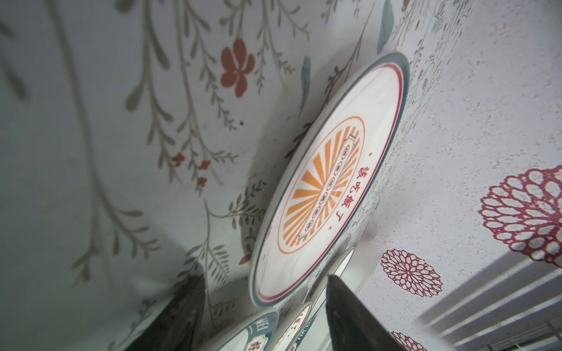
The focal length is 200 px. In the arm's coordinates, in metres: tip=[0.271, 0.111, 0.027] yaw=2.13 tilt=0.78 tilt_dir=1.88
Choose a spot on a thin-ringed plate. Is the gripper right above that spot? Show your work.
Thin-ringed plate: pixel (338, 158)
Going straight down, the gripper lands at: (241, 254)
Error right in the image ~ 0.082 m
Error up in the image ~ 0.024 m
Image right, in the arm's axes = (cos(yaw), sin(yaw)) = (cos(2.13), sin(2.13)) = (-0.531, 0.848)
Image up, in the arm's axes = (-sin(yaw), cos(yaw)) = (-0.848, -0.531)
Move = error right * image right + error up * image up = 0.082 * (-0.531, 0.848) + 0.024 * (-0.848, -0.531) = (-0.064, 0.057) m
Target = tip + move = (0.271, 0.111) + (-0.064, 0.057) = (0.207, 0.168) m
Length of the move = sqrt((-0.064)**2 + 0.057**2) = 0.086 m
Lined up (within 0.02 m)? 0.086 >= 0.02, so no
